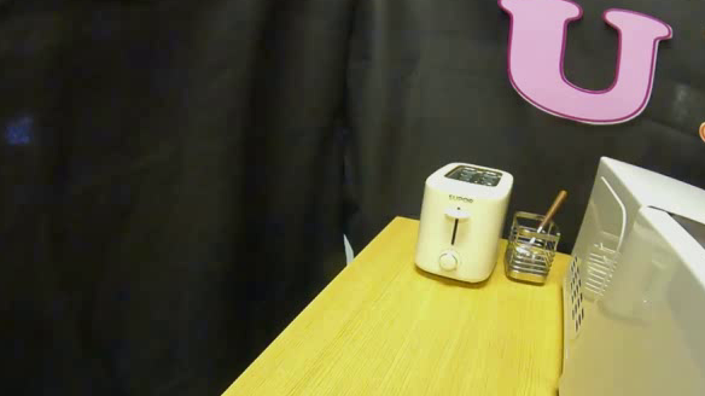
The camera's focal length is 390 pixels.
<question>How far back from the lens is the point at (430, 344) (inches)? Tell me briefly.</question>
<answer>About 17 inches from the camera.</answer>
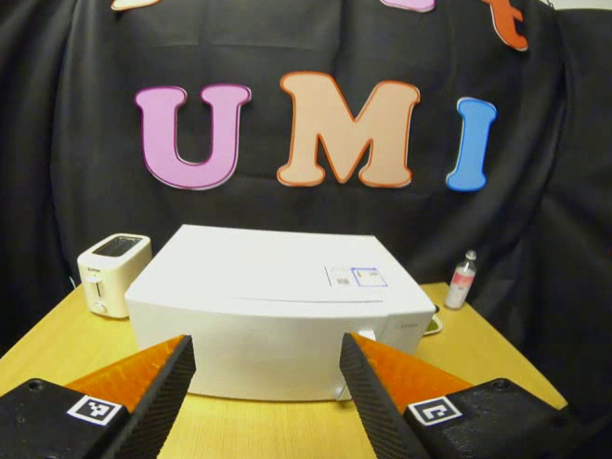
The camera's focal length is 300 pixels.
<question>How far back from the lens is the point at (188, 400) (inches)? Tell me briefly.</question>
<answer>About 15 inches from the camera.</answer>
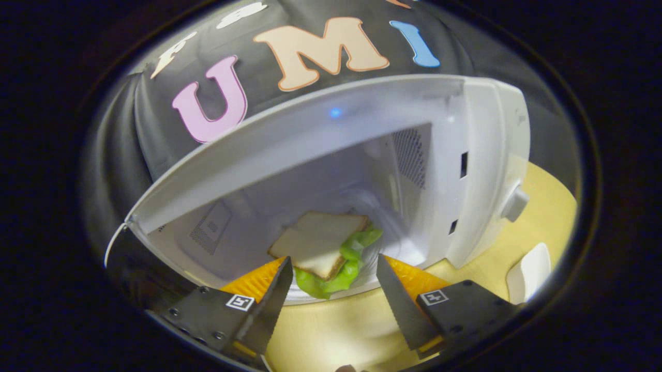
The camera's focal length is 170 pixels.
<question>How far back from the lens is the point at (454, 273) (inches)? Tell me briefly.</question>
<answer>About 6 inches from the camera.</answer>
